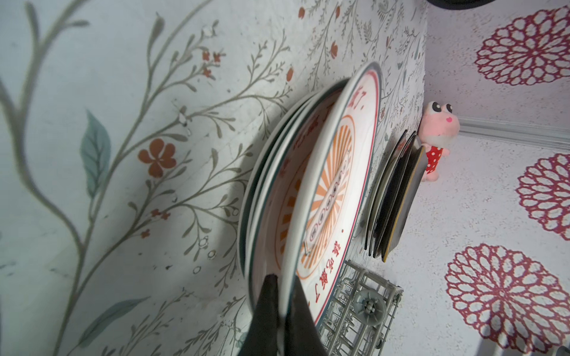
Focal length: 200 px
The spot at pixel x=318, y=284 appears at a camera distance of 6.6 inches.
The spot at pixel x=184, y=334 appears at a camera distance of 5.2 inches.
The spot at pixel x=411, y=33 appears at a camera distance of 12.2 inches.
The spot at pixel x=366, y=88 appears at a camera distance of 5.3 inches.
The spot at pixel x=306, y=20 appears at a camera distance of 5.5 inches.
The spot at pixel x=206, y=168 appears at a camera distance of 4.4 inches.
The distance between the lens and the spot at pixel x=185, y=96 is 3.7 inches.
